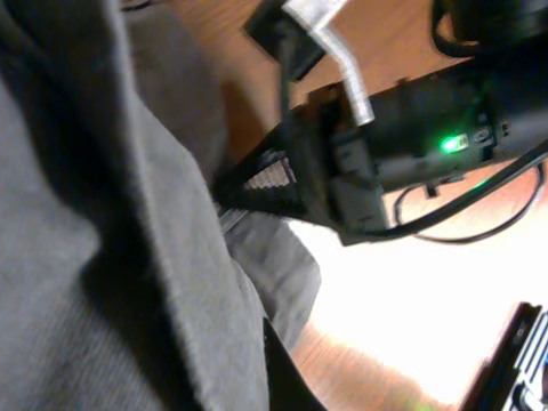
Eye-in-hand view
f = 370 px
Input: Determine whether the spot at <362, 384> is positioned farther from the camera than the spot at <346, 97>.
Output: yes
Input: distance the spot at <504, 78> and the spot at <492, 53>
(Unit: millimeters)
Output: 13
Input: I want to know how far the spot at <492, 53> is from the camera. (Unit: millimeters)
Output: 181
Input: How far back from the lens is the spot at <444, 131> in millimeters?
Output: 188
